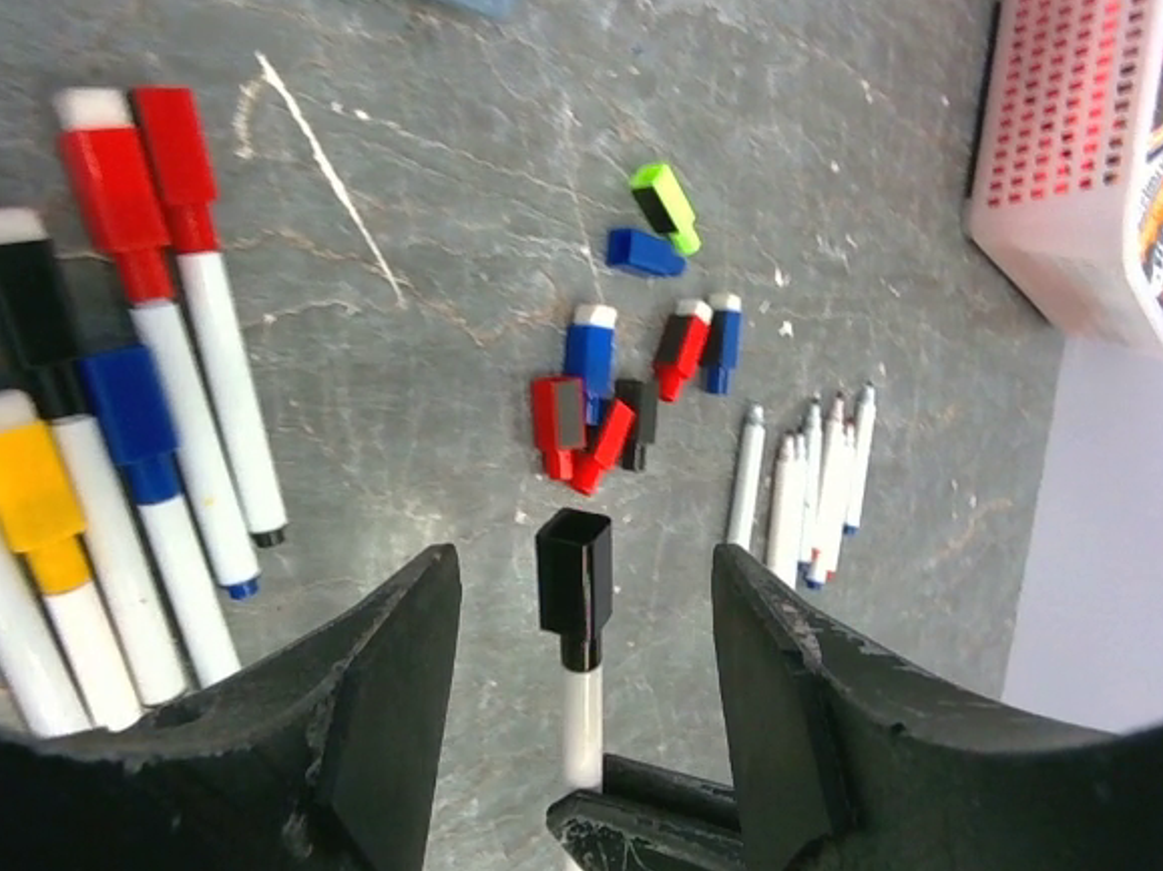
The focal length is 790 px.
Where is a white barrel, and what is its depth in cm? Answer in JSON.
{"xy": [9, 613], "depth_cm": 15.4}
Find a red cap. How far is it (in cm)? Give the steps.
Location: (169, 121)
Edges: (155, 175), (209, 159)
Size in the image = √((209 − 155)² + (175 − 159)²) = 56 px
Actual size ≈ 1.1 cm
Depth = focal length × actual size / size in the image = 790 × 1.1 / 56 = 15.5 cm
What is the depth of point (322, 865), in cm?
7.3
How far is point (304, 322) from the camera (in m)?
0.200
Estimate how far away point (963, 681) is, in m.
0.630
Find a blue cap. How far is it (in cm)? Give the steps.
Location: (125, 392)
Edges: (112, 352), (160, 502)
Size in the image = √((160 − 112)² + (502 − 352)²) = 157 px
Actual size ≈ 3.3 cm
Depth = focal length × actual size / size in the image = 790 × 3.3 / 157 = 16.6 cm
